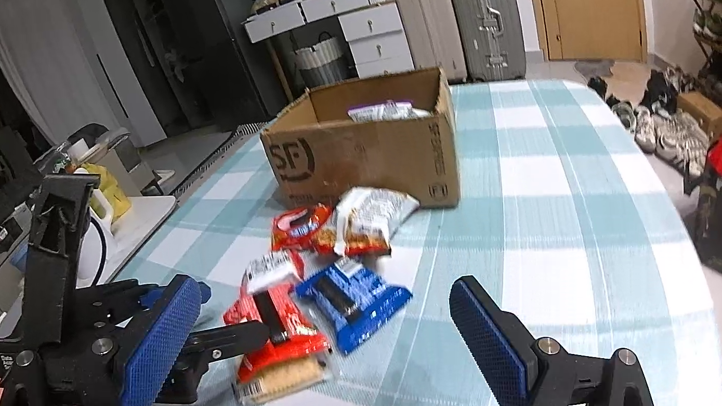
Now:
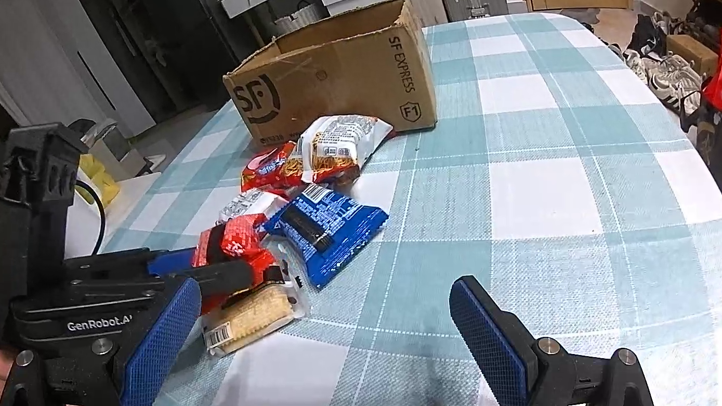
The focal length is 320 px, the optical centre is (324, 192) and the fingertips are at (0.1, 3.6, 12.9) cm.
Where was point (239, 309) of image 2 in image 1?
[272, 367]
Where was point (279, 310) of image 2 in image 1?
[310, 371]
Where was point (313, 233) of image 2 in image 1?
[345, 306]
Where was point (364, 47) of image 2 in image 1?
[404, 129]
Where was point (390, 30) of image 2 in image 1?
[431, 118]
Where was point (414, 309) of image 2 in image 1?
[431, 379]
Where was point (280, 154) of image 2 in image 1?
[313, 218]
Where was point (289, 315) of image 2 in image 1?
[319, 376]
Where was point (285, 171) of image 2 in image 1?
[317, 239]
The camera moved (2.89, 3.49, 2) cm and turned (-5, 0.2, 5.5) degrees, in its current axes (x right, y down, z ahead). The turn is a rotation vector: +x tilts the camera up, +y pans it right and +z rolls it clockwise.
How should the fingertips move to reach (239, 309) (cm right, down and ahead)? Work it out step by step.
Same point in image 1: (272, 367)
Lens distortion: noticeable, but triangulation still works here
Without the rotation = (272, 367) rotated by (5, -0.2, -5.5) degrees = (288, 336)
Disparity in x = 288 - 239 = 49 px
Pixels from centre = 288 - 324 = -36 px
Depth = (focal length · move right - pixels from centre · move ahead) / disparity = (320 · 2.89 - (-36) · 2) / 49 = (924.8 - (-72)) / 49 = 996.8 / 49 = 20.3 cm
Right of the camera ≈ -5.8 cm
Down from the camera ≈ 8.0 cm
From the fingertips = (right, down, depth) - fingertips = (-5.8, 8.0, 20.3) - (0.1, 3.6, 12.9) = (-5.9, 4.4, 7.4) cm
Between the fingers? no
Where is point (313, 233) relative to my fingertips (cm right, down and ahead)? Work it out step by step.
Same point in image 1: (345, 306)
Lens distortion: small
Without the rotation = (345, 306) rotated by (5, -0.2, -5.5) degrees = (353, 273)
Disparity in x = 353 - 313 = 40 px
Pixels from centre = 353 - 324 = 29 px
Depth = (focal length · move right - pixels from centre · move ahead) / disparity = (320 · 2.89 - 29 · 2) / 40 = (924.8 - 58) / 40 = 866.8 / 40 = 21.7 cm
Right of the camera = (x - centre x) · depth / focal length = (313 - 324) · 21.7 / 320 = -0.7 cm
Down from the camera = (y - centre y) · depth / focal length = (233 - 192) · 21.7 / 320 = 2.8 cm
From the fingertips = (right, down, depth) - fingertips = (-0.7, 2.8, 21.7) - (0.1, 3.6, 12.9) = (-0.8, -0.8, 8.8) cm
Between the fingers? no
